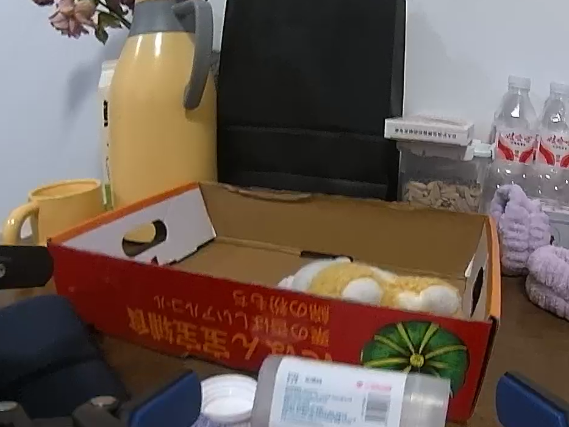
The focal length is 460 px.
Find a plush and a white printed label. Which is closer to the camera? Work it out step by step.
Plush: pixel (344, 279), depth ≈ 26.4 cm
White printed label: pixel (341, 403), depth ≈ 18.1 cm
Depths: 18.1 < 26.4
Closer to the camera: white printed label
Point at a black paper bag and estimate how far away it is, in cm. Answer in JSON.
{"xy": [310, 78], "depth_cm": 55.5}
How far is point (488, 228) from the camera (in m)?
0.386
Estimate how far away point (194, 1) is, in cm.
40.5
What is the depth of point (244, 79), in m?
0.577
